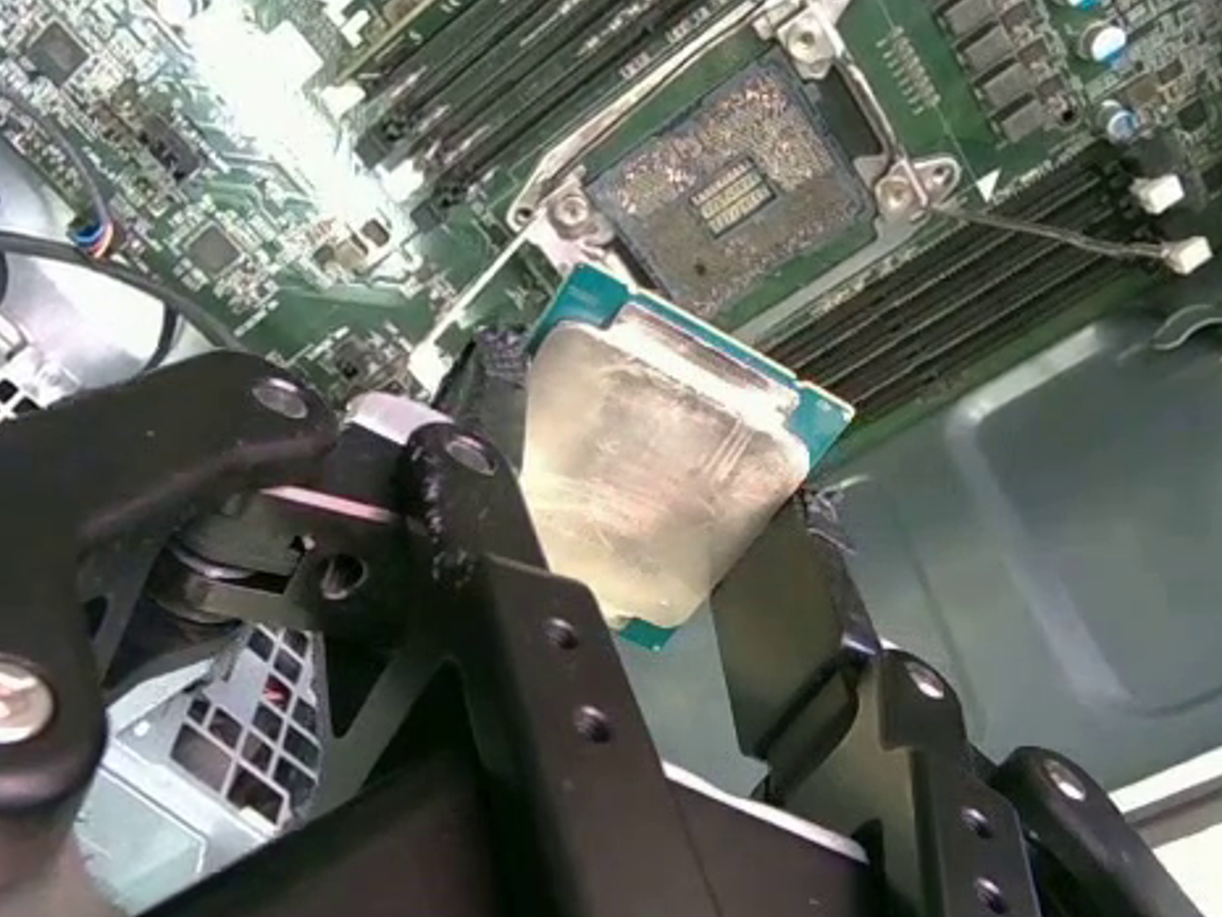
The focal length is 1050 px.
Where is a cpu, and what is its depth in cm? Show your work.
Position in the image: (663, 466)
Edges: (526, 349), (755, 534)
Size in the image = √((755 − 526)² + (534 − 349)²) = 294 px
Actual size ≈ 4.3 cm
Depth = focal length × actual size / size in the image = 1050 × 4.3 / 294 = 15.4 cm
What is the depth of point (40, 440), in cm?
8.2
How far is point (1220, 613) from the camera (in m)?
0.210
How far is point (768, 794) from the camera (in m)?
0.122
